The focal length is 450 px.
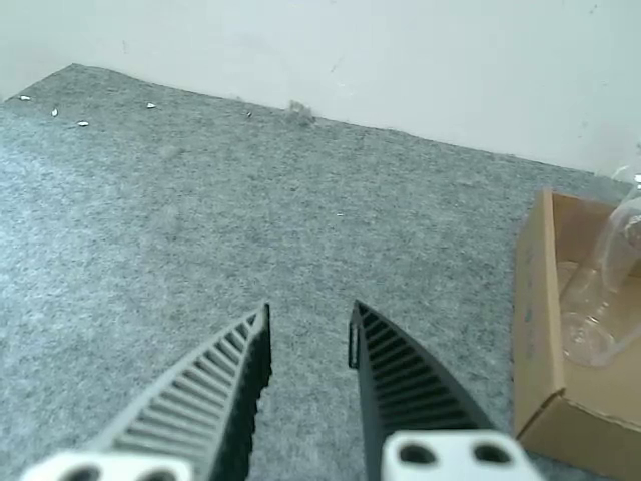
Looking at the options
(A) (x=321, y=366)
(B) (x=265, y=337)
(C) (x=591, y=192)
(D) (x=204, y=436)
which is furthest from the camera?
(C) (x=591, y=192)

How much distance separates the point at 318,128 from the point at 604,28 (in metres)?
0.259

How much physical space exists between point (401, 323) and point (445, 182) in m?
0.172

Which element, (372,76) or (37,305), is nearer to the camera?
(37,305)

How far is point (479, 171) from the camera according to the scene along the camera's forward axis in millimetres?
420

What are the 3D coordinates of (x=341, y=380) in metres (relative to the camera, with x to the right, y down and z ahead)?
(0.012, 0.076, 0.249)

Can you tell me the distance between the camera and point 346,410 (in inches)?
9.29

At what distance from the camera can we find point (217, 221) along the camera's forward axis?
34.8 cm

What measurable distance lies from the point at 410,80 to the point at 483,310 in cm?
24.9

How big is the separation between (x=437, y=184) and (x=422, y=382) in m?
0.326

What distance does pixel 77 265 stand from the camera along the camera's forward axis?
30.7cm

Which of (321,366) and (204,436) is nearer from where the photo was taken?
(204,436)

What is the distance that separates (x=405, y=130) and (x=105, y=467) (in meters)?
0.448

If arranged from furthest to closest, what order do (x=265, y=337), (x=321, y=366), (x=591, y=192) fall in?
(x=591, y=192) → (x=321, y=366) → (x=265, y=337)

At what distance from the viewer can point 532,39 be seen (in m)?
0.383

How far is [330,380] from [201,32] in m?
0.399

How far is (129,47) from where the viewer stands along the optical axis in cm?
52.4

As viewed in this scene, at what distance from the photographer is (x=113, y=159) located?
16.14 inches

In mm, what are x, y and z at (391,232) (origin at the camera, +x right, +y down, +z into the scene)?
(56, -7, 347)

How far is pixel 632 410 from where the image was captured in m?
0.243

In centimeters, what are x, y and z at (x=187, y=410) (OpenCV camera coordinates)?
(-2.5, 3.2, 8.7)

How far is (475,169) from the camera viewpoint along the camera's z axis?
0.423 m

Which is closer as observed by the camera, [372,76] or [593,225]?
[593,225]
